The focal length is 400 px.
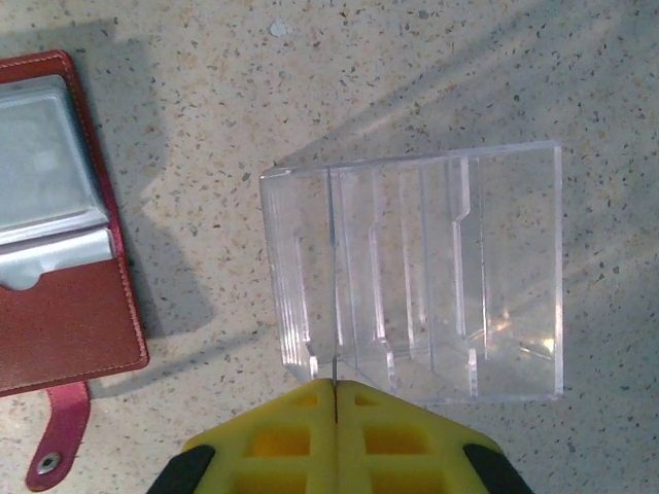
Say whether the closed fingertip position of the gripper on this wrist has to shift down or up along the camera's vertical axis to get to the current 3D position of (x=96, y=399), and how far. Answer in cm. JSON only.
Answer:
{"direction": "down", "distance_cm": 4.7}

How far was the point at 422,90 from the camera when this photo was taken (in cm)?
20.1

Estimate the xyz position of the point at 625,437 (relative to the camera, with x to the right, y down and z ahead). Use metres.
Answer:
(0.176, 0.111, 0.238)

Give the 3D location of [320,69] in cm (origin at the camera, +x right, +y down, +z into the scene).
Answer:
(-0.5, -8.9, 19.7)

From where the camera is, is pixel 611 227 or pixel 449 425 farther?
pixel 611 227

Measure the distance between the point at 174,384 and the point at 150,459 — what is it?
48 millimetres

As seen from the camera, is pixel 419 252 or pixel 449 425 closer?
pixel 449 425

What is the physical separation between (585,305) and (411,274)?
0.104 meters

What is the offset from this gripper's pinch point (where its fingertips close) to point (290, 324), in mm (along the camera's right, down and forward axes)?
(-23, 4, 120)

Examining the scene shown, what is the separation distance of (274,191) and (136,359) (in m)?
0.111

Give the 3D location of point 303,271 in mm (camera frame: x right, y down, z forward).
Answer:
(-14, 10, 206)

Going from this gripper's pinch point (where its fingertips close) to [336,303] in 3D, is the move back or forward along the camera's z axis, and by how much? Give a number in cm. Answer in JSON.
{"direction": "forward", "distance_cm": 11.5}

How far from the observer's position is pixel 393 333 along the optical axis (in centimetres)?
20.8

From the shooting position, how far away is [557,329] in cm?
20.7

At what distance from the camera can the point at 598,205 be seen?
21.5 cm

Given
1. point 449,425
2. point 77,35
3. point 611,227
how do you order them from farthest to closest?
point 611,227 > point 77,35 > point 449,425

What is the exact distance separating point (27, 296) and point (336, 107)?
0.181 meters

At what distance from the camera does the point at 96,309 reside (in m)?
0.201

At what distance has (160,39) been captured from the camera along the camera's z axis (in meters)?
0.191

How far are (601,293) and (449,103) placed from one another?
13.6 centimetres

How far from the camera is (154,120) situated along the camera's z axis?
0.647 feet

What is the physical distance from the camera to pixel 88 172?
189 mm

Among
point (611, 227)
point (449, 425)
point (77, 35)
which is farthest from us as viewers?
point (611, 227)

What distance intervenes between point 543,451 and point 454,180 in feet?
0.560

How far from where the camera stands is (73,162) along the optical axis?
0.186m

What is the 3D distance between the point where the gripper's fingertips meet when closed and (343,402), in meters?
0.017

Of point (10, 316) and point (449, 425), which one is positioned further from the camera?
point (10, 316)
